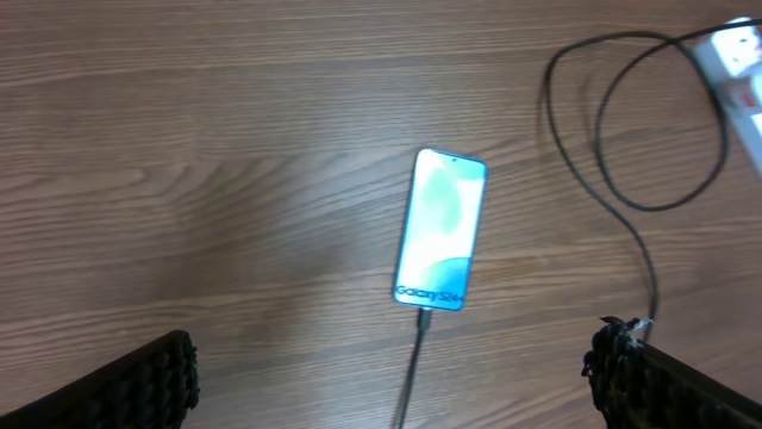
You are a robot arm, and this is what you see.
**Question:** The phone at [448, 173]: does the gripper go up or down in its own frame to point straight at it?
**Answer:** You'd move down.

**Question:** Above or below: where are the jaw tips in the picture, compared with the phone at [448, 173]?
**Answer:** In the picture, the jaw tips are below the phone at [448, 173].

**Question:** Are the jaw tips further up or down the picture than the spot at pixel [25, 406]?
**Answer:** In the picture, the jaw tips appear further up.

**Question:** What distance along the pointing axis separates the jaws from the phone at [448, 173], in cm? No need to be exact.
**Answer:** 30 cm.

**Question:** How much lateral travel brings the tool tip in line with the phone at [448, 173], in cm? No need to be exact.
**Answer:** 7 cm to the right, roughly.

